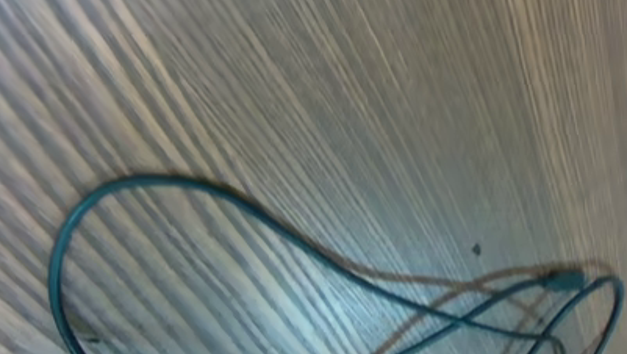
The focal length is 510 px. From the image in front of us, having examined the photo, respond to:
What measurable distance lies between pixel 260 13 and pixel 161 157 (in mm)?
56

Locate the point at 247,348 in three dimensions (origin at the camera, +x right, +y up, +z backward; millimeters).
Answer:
(-27, -71, -210)

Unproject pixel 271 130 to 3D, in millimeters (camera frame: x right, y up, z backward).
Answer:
(-14, 16, -181)

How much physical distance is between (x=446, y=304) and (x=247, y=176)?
0.417 feet

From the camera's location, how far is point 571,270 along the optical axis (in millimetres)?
277

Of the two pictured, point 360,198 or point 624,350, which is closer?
point 360,198

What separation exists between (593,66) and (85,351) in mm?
243

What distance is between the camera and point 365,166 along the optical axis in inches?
7.89

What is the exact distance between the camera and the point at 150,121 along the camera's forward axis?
0.166 metres

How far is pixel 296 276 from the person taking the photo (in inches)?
8.13

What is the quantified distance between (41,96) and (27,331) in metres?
0.079

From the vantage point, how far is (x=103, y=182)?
0.549 ft

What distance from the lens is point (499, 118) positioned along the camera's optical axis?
21.7cm

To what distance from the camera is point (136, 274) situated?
0.182 meters

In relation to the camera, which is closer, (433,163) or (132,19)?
(132,19)

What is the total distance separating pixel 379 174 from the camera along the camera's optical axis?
204mm

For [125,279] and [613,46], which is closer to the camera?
[125,279]

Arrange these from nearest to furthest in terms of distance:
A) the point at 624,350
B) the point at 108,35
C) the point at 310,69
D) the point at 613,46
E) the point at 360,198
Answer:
the point at 108,35 → the point at 310,69 → the point at 360,198 → the point at 613,46 → the point at 624,350

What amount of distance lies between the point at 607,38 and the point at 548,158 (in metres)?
0.060

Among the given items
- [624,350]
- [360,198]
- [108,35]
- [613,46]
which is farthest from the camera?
[624,350]

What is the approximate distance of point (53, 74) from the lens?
153 mm

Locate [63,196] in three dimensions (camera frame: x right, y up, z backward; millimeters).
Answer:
(-76, -6, -165)

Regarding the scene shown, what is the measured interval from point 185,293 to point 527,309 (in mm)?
191
